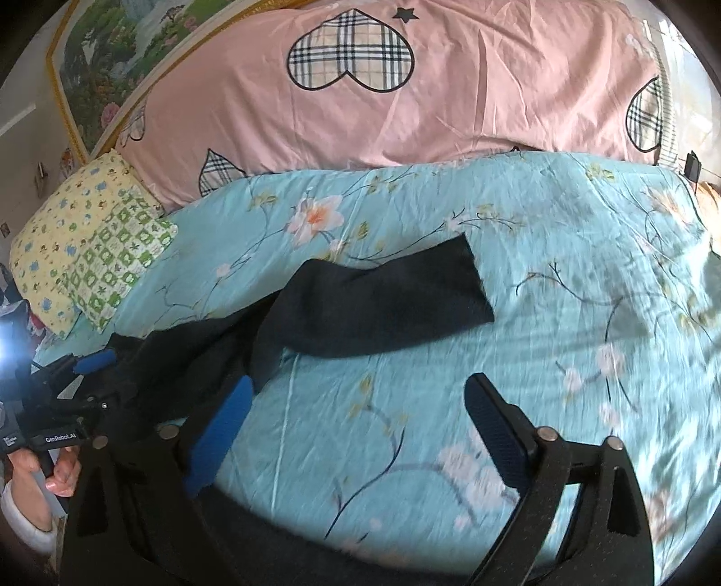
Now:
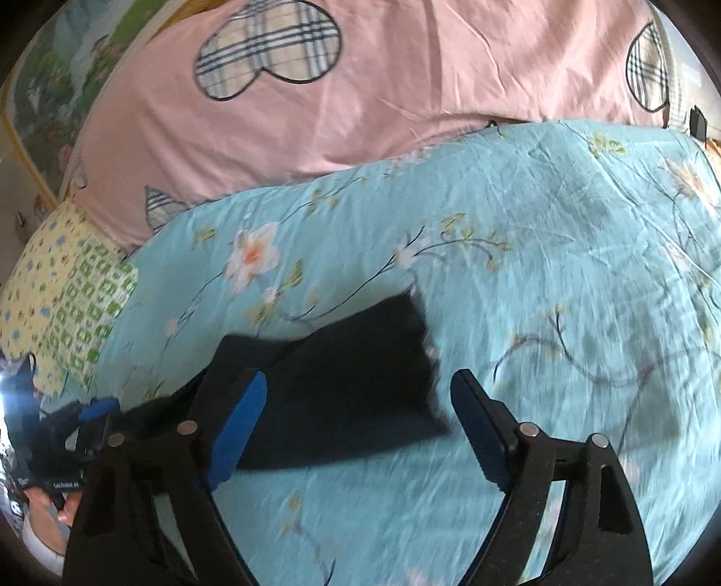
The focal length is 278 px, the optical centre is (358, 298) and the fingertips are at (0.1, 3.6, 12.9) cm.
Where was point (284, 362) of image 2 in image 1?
[357, 281]
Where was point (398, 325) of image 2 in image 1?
[455, 254]
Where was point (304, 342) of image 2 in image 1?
[375, 270]
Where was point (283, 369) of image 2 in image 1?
[355, 286]
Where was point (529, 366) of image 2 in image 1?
[538, 288]
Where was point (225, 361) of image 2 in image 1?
[302, 281]
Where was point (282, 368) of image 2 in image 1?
[355, 285]
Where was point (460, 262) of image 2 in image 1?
[491, 229]
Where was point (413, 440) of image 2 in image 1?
[465, 327]
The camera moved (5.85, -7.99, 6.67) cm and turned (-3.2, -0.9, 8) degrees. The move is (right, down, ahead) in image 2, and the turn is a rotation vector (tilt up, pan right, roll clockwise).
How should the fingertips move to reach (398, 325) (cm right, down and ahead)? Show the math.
Match in image 1: (455, 254)
Lens distortion: small
Corrected for the turn = (455, 254) rotated by (3.2, 0.9, -8) degrees = (453, 224)
Shift in y = 224 - 325 = -101 px
Pixels from centre = 224 - 298 = -74 px
Depth = (focal length * move down - pixels from centre * move ahead) / shift = (278 * (-7.99) - (-74) * 6.67) / (-101) = (-2221.22 - (-493.58)) / (-101) = -1727.64 / (-101) = 17.1 cm
Right of the camera = (x - centre x) * depth / focal length = (398 - 358) * 17.1 / 278 = 2.5 cm
Down from the camera = (y - centre y) * depth / focal length = (325 - 298) * 17.1 / 278 = 1.7 cm
From the fingertips = (right, down, depth) - fingertips = (2.5, 1.7, 17.1) - (0.1, 3.6, 12.9) = (2.4, -1.9, 4.2) cm
Between the fingers? no
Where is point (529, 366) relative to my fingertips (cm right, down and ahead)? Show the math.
Match in image 1: (538, 288)
Lens distortion: too large to triangulate
Depth ≈ 13.2 cm
Right of the camera ≈ 9.6 cm
Down from the camera ≈ 3.8 cm
From the fingertips = (right, down, depth) - fingertips = (9.6, 3.8, 13.2) - (0.1, 3.6, 12.9) = (9.5, 0.2, 0.3) cm
Between the fingers? no
